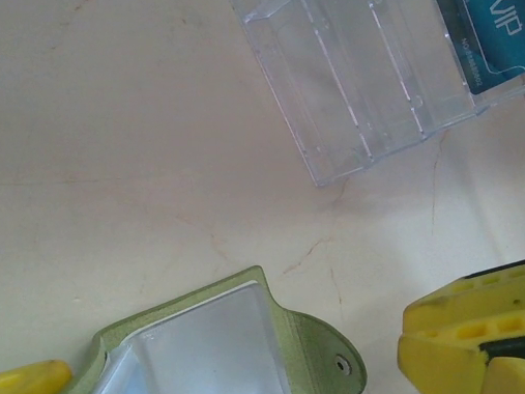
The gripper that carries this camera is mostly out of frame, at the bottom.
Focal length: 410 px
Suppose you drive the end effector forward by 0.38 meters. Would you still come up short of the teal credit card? no
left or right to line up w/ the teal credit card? right
